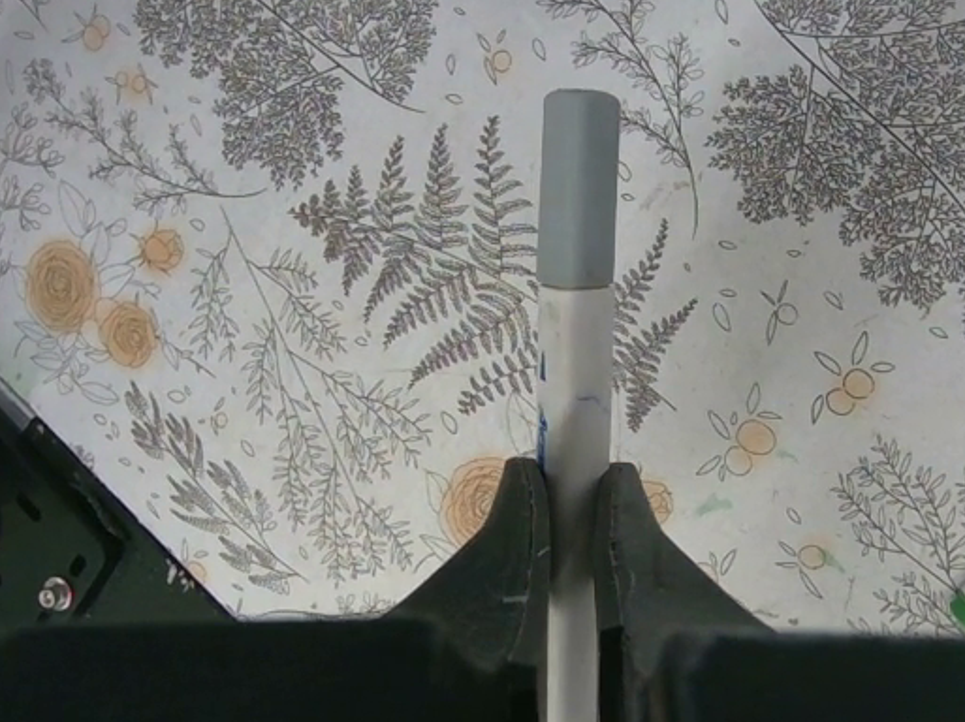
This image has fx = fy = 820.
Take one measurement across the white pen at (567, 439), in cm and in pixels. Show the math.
Real span ≈ 1.2 cm
Edges: (538, 439), (607, 440)
Span in pixels = √((607 - 538)² + (440 - 439)²) = 69 px
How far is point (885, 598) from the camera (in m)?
0.260
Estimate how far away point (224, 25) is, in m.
0.312
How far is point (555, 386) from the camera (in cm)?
13.2
